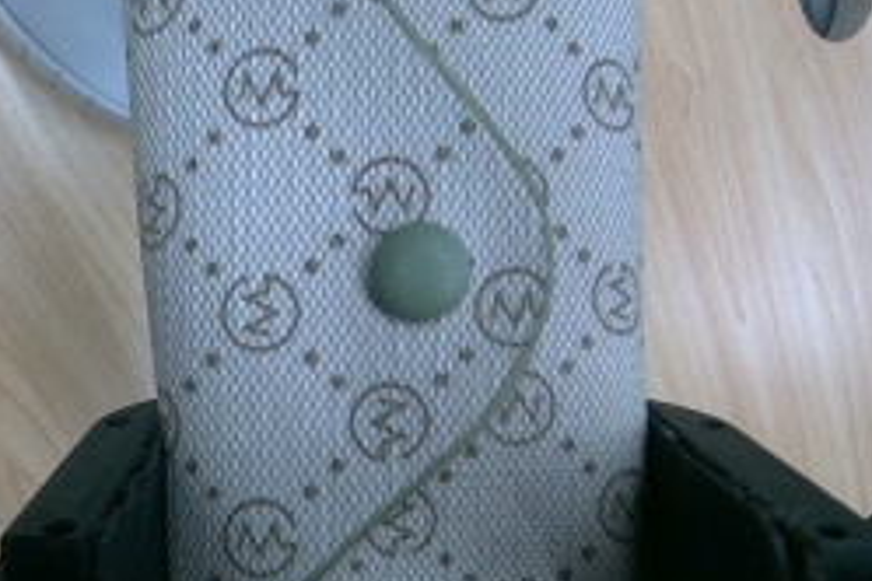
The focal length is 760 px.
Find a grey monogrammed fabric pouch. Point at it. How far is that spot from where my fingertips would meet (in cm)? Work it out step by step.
Where the fingertips would meet: pixel (398, 446), depth ≈ 11.2 cm
Grey monogrammed fabric pouch: pixel (407, 453), depth ≈ 7.7 cm
Forward = object depth - fingertip depth = 7.7 - 11.2 = -3.5 cm
Right of the fingertips ≈ -0.2 cm
Down from the fingertips ≈ -0.1 cm
Distance = √(forward² + right² + down²) = √((-3.5)² + (-0.2)² + (-0.1)²) = 3.5 cm
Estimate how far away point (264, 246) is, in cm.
7.5
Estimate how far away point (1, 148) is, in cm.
20.8
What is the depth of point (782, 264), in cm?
33.1
